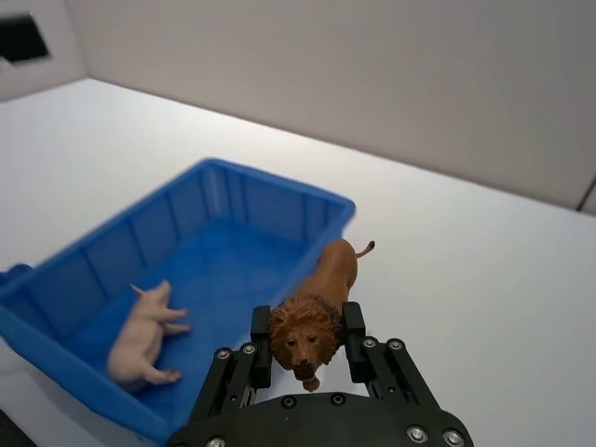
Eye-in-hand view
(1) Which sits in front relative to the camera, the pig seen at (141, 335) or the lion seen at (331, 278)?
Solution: lion
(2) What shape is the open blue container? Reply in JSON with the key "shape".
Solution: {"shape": "rectangular"}
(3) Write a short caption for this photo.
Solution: Gripper holding a toy beside a container
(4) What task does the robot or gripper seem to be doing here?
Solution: Moving toy animals with a bin
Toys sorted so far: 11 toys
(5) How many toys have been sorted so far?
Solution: So far, 11 toys have been sorted.
